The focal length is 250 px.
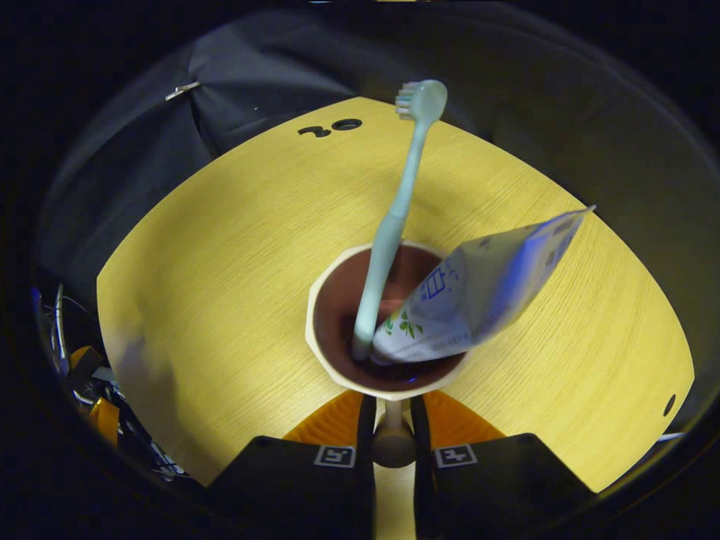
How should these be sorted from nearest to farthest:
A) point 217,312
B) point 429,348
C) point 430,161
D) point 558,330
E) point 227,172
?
point 429,348 < point 558,330 < point 217,312 < point 430,161 < point 227,172

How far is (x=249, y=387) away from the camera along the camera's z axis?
0.649 feet

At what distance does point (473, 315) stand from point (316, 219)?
0.803 feet

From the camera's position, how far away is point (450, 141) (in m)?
0.33

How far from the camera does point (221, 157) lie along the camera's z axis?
0.40 m

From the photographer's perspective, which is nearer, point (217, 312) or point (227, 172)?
point (217, 312)

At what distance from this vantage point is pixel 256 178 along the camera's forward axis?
337 mm

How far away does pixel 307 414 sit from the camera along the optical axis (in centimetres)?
18.0

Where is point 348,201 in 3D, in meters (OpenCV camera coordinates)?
(-0.016, -0.095, 0.284)

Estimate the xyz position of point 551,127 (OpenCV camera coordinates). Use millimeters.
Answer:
(241, -221, 185)

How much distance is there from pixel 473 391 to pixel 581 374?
13.6cm

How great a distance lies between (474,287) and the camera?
63 mm

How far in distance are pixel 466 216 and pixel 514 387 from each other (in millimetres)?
216

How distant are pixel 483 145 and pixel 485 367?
377 mm

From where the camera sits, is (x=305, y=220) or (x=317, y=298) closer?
(x=317, y=298)

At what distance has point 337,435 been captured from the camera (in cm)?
7.6

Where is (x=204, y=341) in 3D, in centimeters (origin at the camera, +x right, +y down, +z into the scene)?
(-18.3, 9.0, 22.6)

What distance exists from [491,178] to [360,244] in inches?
8.51

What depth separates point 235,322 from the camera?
9.10 inches

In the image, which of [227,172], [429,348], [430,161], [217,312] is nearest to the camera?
[429,348]

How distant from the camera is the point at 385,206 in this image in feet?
0.90

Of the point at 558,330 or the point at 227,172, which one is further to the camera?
the point at 227,172

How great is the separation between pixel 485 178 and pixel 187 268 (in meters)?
0.44
